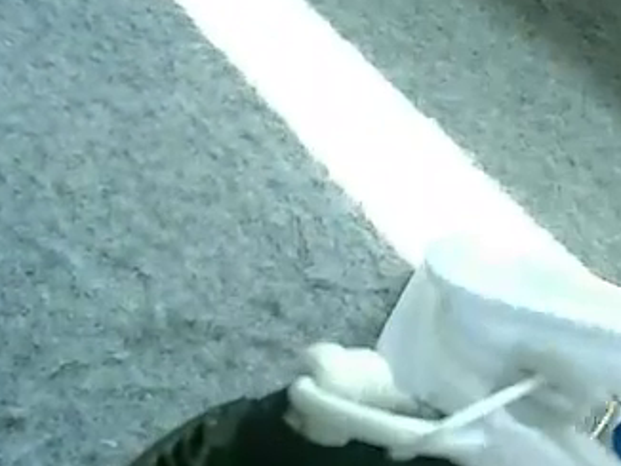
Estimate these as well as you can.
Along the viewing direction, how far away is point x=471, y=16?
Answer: 40.6 cm.
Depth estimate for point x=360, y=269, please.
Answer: 28.4 cm.
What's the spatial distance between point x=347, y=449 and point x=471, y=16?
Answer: 32.7 cm.
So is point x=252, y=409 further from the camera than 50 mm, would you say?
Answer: Yes.
